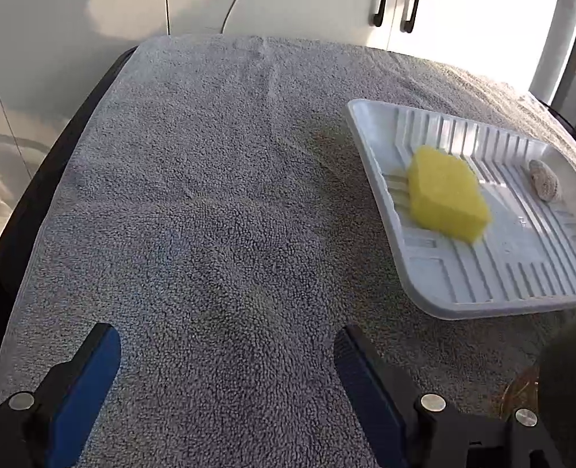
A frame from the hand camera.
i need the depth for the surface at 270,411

about 14.0 cm

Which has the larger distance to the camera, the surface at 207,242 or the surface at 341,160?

the surface at 341,160

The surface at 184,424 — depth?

about 13.1 cm

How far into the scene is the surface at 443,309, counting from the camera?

about 15.0 cm

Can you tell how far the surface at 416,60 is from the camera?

about 47.9 cm

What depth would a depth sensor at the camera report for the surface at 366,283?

about 19.4 cm

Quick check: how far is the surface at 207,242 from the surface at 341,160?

about 12.8 cm

